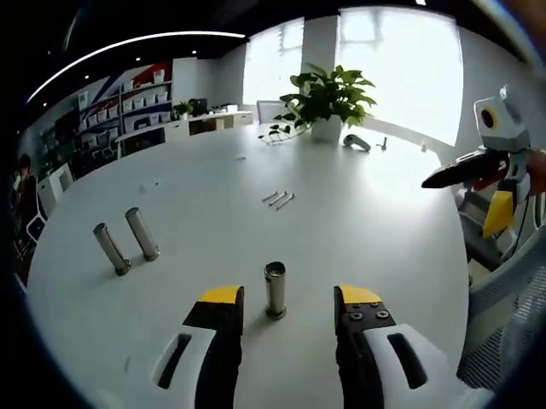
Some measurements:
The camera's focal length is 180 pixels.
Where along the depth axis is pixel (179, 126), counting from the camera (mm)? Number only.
2135
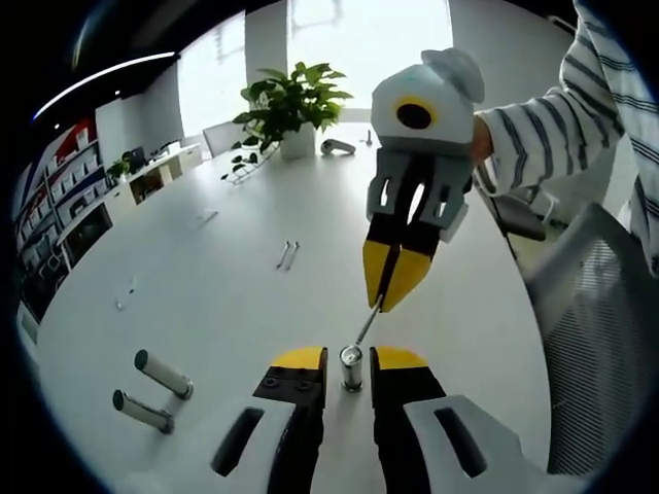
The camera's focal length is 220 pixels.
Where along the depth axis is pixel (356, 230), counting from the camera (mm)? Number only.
336
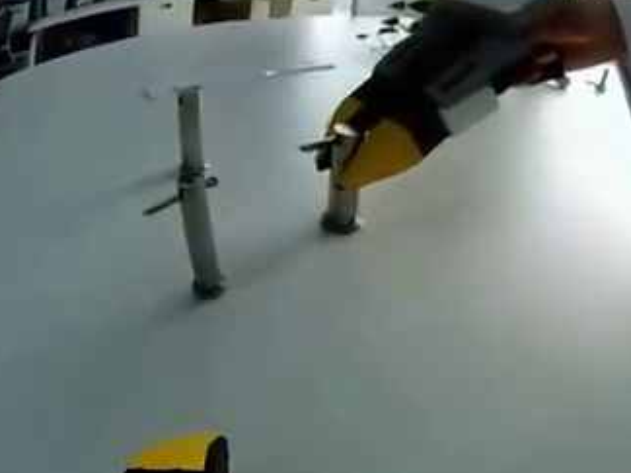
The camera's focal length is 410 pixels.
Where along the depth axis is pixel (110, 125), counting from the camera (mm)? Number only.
407
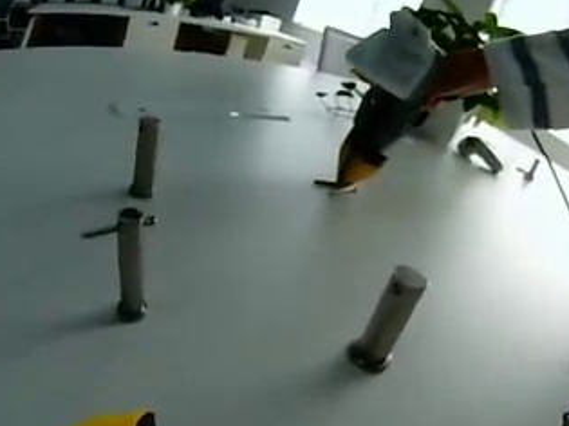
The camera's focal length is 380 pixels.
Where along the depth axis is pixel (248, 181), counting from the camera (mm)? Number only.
390
